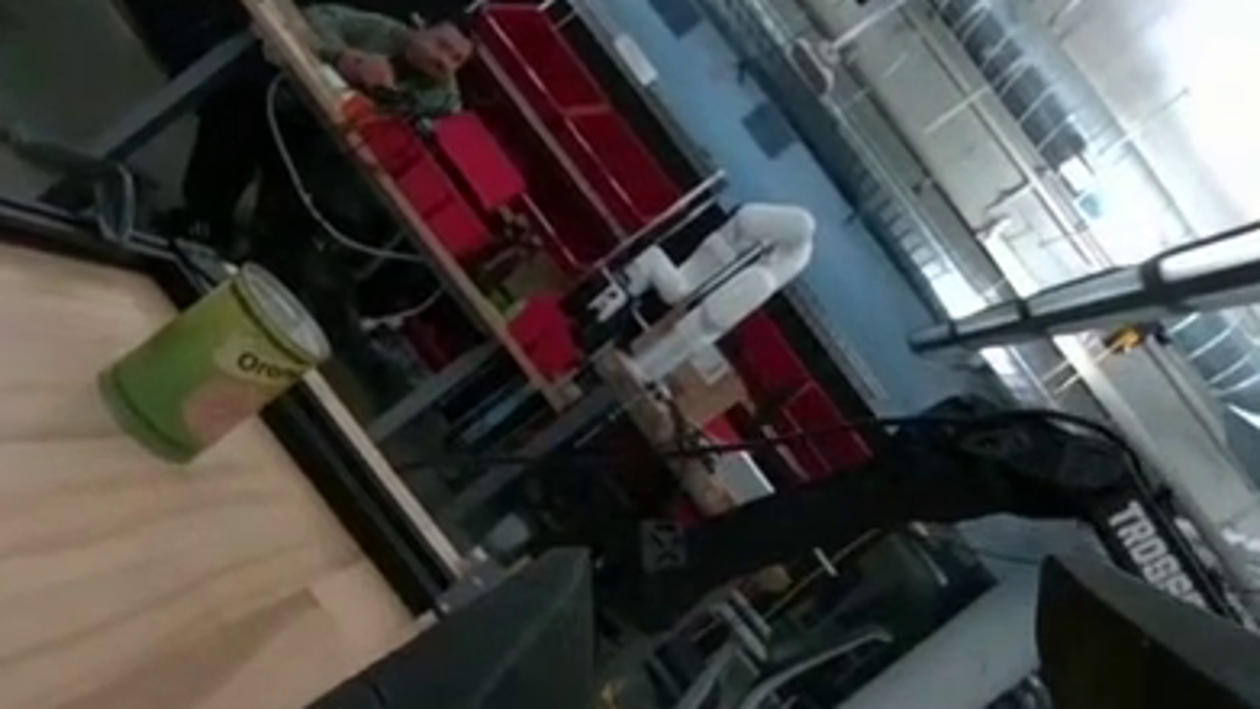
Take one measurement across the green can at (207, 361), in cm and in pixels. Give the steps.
Actual size ≈ 6.7 cm
Edges: (174, 317), (250, 417)
Size in the image = sqrt((250 - 174)^2 + (417 - 317)^2) = 126 px
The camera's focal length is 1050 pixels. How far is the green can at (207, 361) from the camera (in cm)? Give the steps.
Depth = focal length * actual size / size in the image = 1050 * 6.7 / 126 = 55.8 cm
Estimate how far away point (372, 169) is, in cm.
307.4
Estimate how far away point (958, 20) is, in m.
4.003
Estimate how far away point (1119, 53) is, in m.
3.627
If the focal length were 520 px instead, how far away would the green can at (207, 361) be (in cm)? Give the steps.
Depth = focal length * actual size / size in the image = 520 * 6.7 / 126 = 27.7 cm
